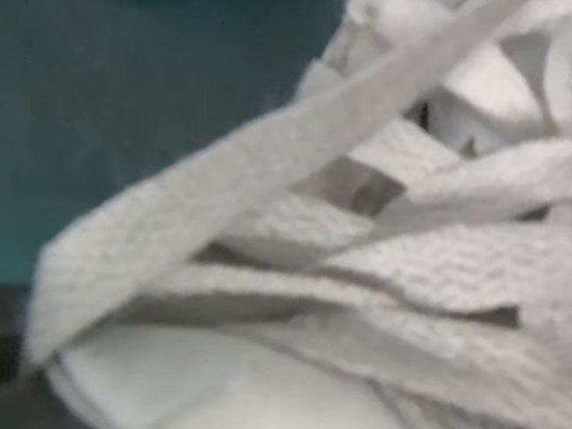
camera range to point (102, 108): 24.9 cm.
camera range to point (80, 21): 25.9 cm.
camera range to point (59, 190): 26.3 cm.
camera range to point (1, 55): 28.7 cm.
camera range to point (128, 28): 24.3 cm.
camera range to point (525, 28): 7.9 cm.
